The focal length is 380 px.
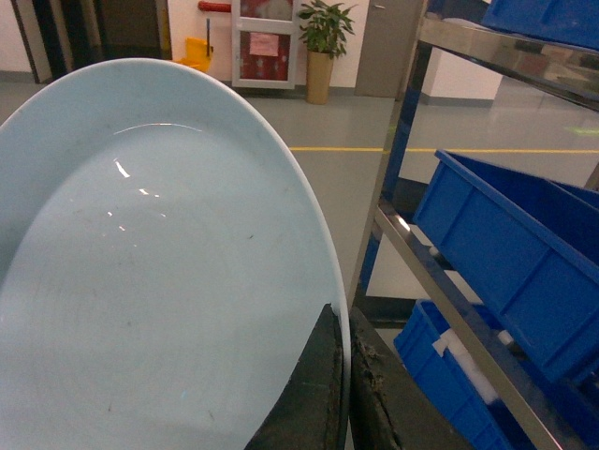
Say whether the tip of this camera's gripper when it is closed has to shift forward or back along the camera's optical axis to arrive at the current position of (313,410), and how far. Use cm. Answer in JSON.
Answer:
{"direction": "back", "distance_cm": 3.6}

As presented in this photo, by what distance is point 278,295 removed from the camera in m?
0.104

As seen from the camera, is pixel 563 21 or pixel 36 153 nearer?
pixel 36 153

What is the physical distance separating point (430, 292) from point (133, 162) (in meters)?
0.668

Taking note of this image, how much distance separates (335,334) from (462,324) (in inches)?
24.48

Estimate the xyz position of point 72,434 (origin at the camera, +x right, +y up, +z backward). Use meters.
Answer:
(-0.080, -0.069, -0.130)

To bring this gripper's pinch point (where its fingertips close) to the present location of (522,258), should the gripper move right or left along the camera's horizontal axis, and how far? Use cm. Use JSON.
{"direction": "right", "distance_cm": 33.5}

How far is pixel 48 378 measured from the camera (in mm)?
137

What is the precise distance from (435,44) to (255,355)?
744 millimetres

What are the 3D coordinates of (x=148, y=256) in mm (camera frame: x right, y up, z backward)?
(-55, -8, -131)

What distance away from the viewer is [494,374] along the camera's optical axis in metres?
0.565

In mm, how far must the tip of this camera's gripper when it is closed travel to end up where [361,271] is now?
961

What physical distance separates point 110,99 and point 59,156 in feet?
0.111

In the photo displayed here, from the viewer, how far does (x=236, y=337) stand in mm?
115

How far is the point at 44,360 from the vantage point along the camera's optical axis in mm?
139

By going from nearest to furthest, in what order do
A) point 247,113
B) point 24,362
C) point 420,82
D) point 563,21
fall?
1. point 247,113
2. point 24,362
3. point 563,21
4. point 420,82

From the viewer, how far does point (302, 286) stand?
99 mm

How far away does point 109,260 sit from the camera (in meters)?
0.137

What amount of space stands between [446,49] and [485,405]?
70.8cm

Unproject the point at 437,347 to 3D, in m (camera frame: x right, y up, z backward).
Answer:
(0.320, -0.274, -0.912)

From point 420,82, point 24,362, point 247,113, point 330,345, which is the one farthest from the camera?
point 420,82

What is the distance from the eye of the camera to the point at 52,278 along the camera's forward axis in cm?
14.5

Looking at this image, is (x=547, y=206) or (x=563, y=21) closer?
(x=563, y=21)

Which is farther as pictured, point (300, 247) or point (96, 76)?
point (96, 76)

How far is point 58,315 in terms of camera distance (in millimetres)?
141

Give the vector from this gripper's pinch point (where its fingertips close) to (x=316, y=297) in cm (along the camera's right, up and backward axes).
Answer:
(-0.6, 0.7, 0.4)

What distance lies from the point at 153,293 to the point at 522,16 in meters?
0.710
